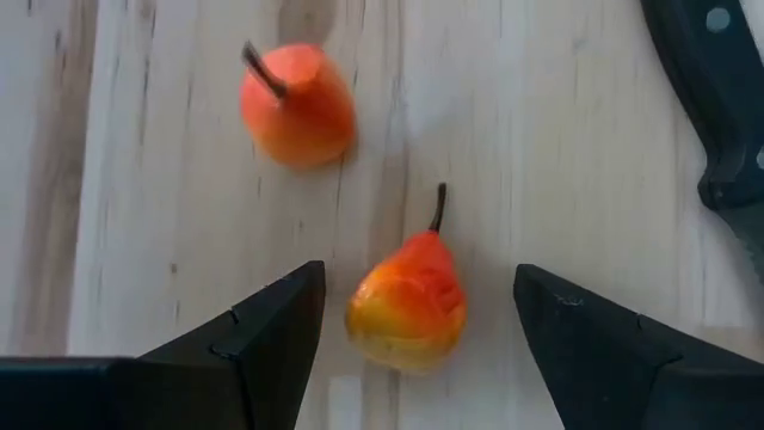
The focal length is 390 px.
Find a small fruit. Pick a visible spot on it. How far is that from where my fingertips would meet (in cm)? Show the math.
Where the fingertips would meet: at (421, 285), depth ≈ 11.0 cm
Small fruit: at (299, 114), depth ≈ 8.7 cm
Forward = object depth − fingertip depth = 8.7 − 11.0 = -2.3 cm
Right of the fingertips ≈ -3.0 cm
Down from the fingertips ≈ -4.3 cm
Distance = √(forward² + right² + down²) = √((-2.3)² + (-3.0)² + (-4.3)²) = 5.7 cm
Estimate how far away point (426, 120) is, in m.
0.115
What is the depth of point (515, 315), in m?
0.110
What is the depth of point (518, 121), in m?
0.114
